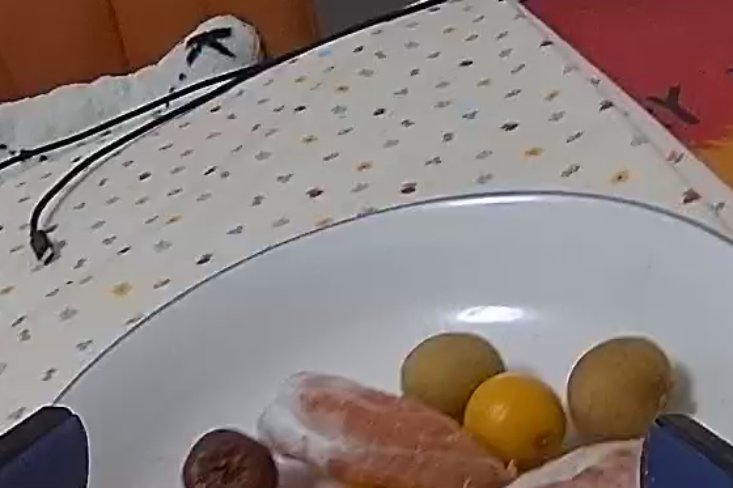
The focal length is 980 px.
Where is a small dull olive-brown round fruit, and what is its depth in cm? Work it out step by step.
Pixel: (618, 383)
Edges: (567, 393), (673, 383)
Span in pixels = sqrt((673 - 567)^2 + (393 - 383)^2) = 106 px
Actual span ≈ 2.6 cm
Depth = focal length * actual span / span in pixels = 980 * 2.6 / 106 = 24.0 cm
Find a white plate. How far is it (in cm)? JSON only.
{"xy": [538, 271], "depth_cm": 27.8}
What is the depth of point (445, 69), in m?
0.505
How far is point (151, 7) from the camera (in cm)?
95.4
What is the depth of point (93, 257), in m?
0.445
